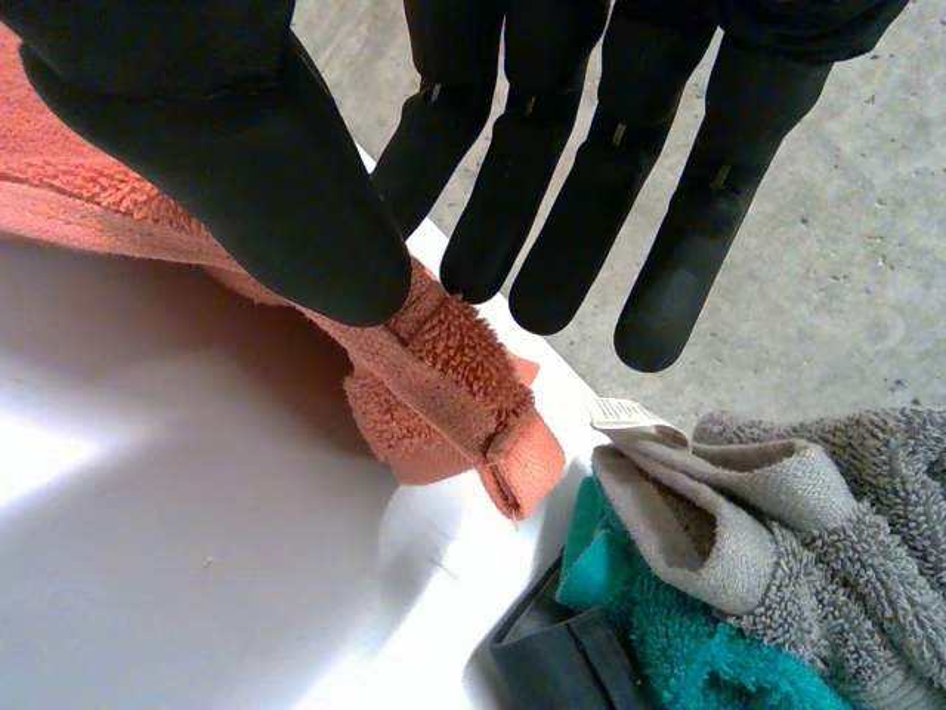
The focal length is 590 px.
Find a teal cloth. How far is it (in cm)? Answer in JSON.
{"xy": [701, 664], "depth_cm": 16.0}
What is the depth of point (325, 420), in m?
0.24
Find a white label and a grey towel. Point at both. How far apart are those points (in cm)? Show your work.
White label: at (623, 420), depth ~ 24.2 cm
Grey towel: at (757, 531), depth ~ 16.3 cm
Difference in the image plane ~ 2.8 cm
Depth difference = 24.2 - 16.3 = 7.9 cm
Total distance = sqrt(difference in the image plane**2 + depth difference**2) = sqrt(2.8**2 + 7.9**2) = 8.4 cm
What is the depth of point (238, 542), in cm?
17.9
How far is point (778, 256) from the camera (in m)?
0.53
